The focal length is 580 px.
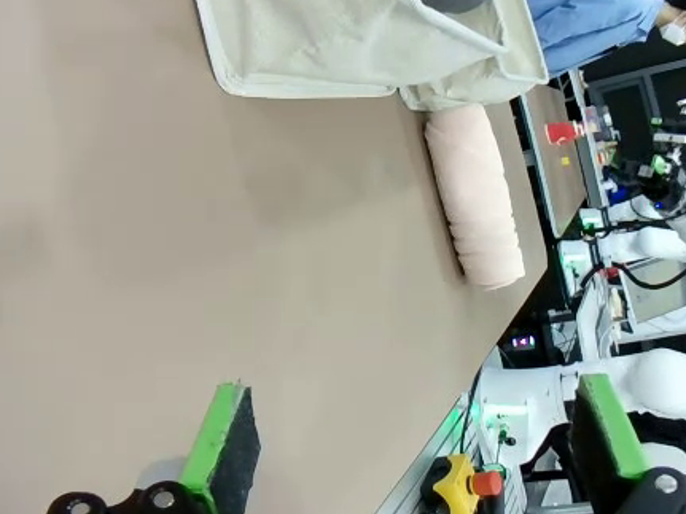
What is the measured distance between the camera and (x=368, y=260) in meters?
0.486

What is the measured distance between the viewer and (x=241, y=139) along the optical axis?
1.203 ft

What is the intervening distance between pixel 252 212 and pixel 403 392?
0.225 metres

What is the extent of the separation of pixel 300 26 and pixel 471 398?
0.806 m

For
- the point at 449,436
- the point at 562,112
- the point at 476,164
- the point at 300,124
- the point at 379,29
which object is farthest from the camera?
the point at 562,112

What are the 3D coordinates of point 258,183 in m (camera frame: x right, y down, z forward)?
(-0.056, -0.048, 0.375)

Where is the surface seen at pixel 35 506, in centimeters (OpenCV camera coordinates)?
(-13.0, 10.4, 20.2)

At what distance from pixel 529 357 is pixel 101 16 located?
2782mm

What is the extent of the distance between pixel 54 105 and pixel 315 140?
233mm

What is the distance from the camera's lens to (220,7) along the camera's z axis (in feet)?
1.122

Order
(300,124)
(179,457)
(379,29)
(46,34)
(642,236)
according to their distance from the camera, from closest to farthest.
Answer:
(46,34)
(179,457)
(379,29)
(300,124)
(642,236)

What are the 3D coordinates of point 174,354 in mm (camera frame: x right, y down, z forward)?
(-88, 50, 289)

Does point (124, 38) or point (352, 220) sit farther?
point (352, 220)

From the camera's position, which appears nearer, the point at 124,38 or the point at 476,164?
the point at 124,38

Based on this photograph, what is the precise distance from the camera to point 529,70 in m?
0.780

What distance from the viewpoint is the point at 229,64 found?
35.2 centimetres

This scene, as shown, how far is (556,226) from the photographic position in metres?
1.977

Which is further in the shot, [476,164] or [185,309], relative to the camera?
[476,164]

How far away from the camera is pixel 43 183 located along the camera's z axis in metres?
0.236

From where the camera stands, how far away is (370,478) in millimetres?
424

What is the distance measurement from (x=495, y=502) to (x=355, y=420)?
2.023 ft

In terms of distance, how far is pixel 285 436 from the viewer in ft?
1.149

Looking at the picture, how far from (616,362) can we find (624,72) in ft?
12.081
